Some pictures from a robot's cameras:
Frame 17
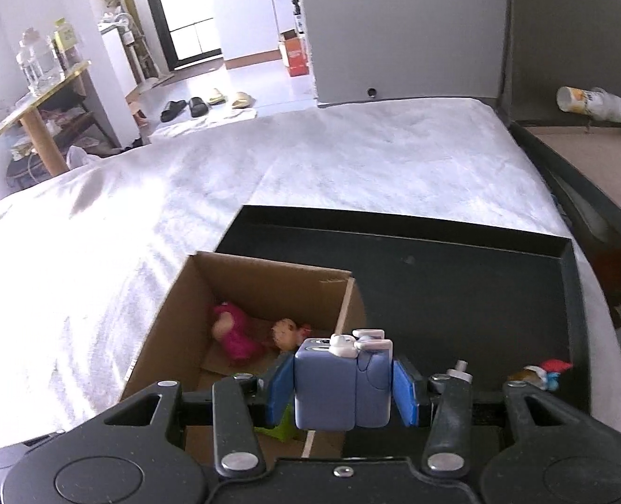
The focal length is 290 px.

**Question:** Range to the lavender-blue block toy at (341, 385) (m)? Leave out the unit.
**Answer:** 0.116

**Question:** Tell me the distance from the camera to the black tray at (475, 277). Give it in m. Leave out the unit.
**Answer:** 0.271

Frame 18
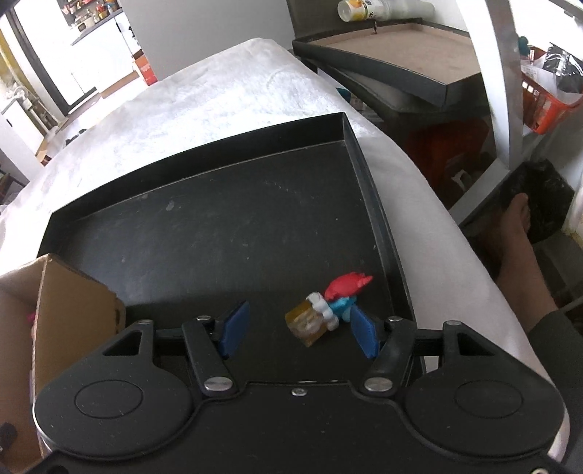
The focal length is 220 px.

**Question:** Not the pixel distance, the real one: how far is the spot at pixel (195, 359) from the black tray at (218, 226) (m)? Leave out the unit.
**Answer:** 0.139

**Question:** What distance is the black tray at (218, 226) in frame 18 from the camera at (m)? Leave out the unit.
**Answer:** 0.192

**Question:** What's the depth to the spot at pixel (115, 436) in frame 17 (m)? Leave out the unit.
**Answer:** 0.053

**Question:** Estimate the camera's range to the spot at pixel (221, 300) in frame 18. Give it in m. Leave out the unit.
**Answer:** 0.169

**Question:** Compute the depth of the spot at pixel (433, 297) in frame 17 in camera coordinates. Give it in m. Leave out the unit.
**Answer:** 0.271

